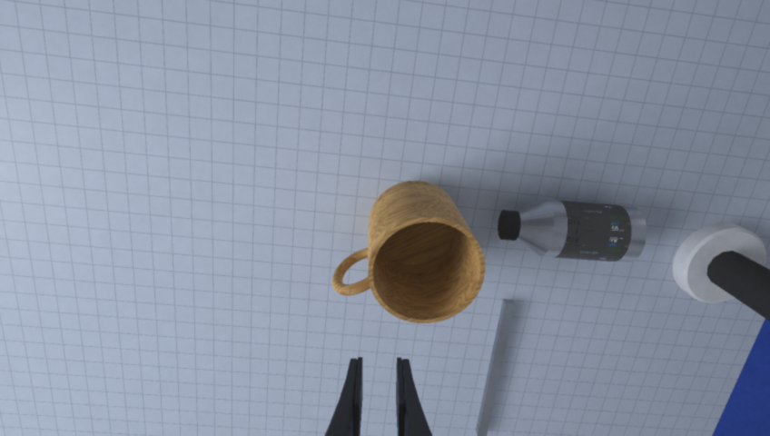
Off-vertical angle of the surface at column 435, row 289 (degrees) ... 0°
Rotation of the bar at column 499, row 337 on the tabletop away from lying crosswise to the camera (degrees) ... 84°
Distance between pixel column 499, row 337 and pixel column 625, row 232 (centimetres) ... 18.0 cm
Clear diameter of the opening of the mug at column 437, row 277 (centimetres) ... 8.9 cm
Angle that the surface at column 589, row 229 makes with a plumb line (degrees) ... 67°
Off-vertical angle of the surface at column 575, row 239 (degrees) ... 88°
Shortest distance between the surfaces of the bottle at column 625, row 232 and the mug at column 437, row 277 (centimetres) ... 3.7 cm
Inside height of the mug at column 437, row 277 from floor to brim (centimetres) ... 10.7 cm
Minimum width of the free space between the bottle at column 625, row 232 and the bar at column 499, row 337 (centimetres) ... 7.2 cm
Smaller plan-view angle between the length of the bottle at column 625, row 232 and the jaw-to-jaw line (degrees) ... 5°
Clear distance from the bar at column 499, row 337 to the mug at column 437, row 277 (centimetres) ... 9.1 cm
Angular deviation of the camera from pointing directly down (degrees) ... 20°
